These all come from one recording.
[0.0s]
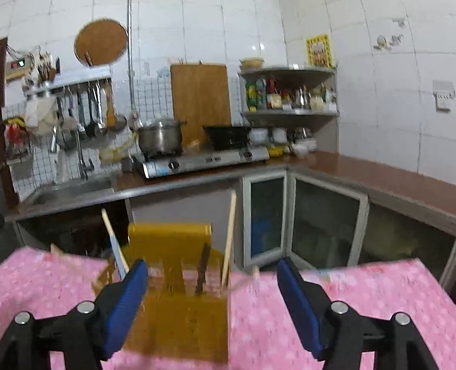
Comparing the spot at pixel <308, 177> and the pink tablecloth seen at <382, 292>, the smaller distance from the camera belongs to the pink tablecloth seen at <382, 292>.
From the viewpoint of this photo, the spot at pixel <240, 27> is 1.62 m away.
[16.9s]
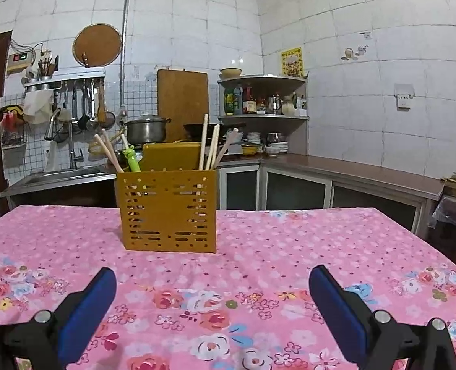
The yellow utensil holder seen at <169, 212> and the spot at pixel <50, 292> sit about 0.21 m from each other.
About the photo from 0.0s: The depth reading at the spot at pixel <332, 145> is 1.67 m.
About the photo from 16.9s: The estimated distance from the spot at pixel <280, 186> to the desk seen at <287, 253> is 1.11 m.
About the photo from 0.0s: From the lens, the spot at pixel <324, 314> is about 0.07 m away.
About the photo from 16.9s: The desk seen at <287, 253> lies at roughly 0.35 m from the camera.
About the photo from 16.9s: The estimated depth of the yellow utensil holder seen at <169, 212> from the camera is 0.34 m.
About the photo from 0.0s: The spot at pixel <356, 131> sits 1.47 m from the camera.
